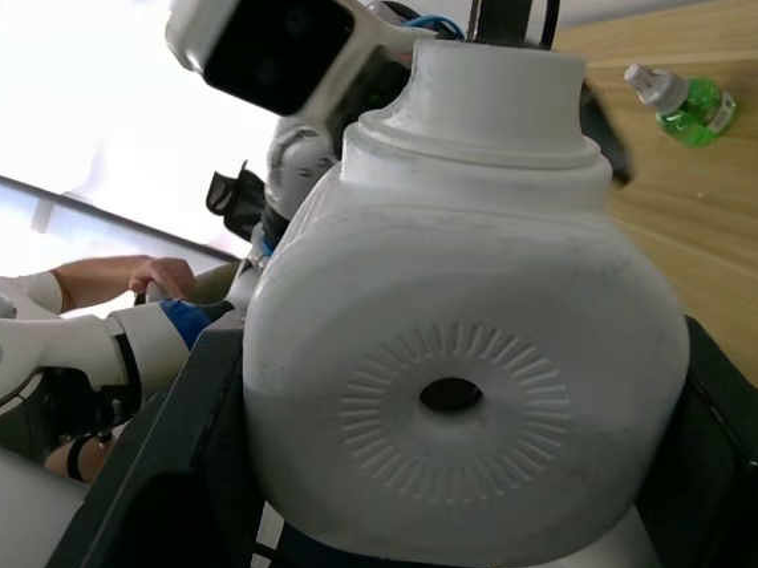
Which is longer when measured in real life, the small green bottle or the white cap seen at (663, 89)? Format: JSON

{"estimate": "small green bottle"}

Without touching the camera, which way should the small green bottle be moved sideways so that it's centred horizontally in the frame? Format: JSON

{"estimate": "left"}

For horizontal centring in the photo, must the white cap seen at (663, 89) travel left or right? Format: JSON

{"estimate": "left"}

